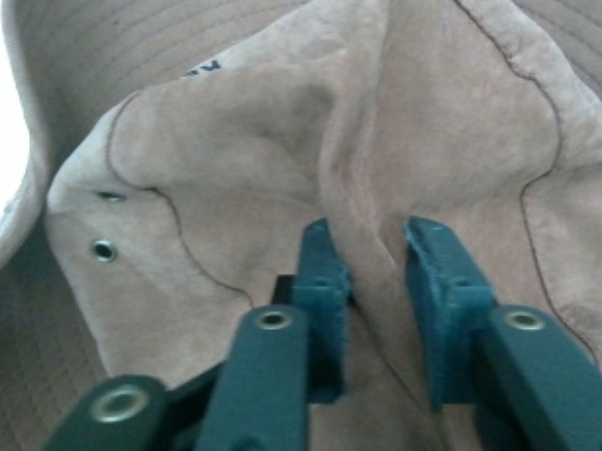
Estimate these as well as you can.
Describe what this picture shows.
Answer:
A close-up of a light brown fabric hat with stitched seams and small metal eyelets, with a fold of its cloth between two dark gripper jaws.
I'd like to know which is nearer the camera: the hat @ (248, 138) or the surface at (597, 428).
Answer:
the surface at (597, 428)
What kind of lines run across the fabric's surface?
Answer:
Lines of stitching
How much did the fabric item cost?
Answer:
Can't tell from the photo
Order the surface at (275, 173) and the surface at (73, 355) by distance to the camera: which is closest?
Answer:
the surface at (275, 173)
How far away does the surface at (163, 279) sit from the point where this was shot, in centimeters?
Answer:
15.1 centimetres
